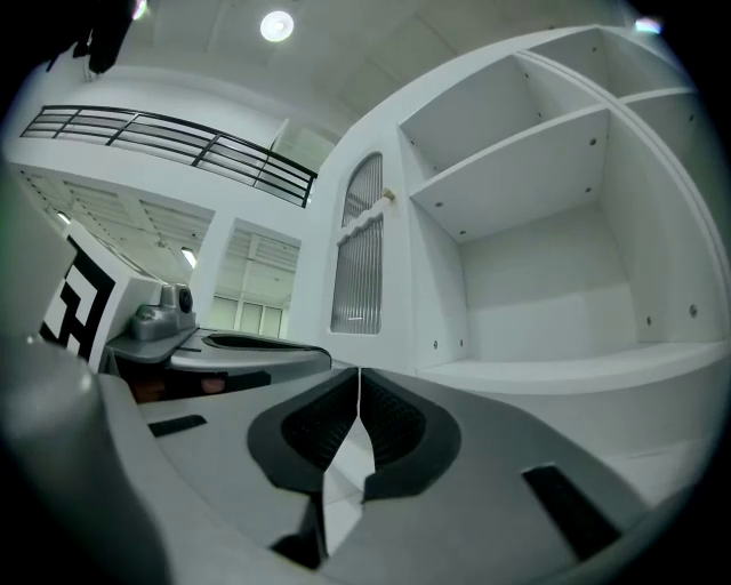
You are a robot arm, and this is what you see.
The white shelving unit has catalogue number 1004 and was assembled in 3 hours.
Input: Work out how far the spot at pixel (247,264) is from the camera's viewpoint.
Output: About 279 cm.
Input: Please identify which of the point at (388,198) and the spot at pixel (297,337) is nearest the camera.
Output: The point at (388,198).
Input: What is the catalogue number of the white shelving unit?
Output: The white shelving unit's catalogue number is 1004.
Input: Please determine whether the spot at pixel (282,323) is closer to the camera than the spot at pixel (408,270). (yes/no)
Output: No.
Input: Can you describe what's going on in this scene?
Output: A wide fisheye view looks past a grey and black gripper toward a white shelving unit with empty compartments and an arched, ribbed panel. On the left is another grey device beside a black-and-white marker pattern, and behind it is an upper level with a dark railing. Bright lights shine from the ceiling.
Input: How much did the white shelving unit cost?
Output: I can't tell its price from the photo.
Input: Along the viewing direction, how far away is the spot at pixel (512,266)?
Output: About 33 cm.
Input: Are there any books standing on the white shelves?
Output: No, the shelves look empty.
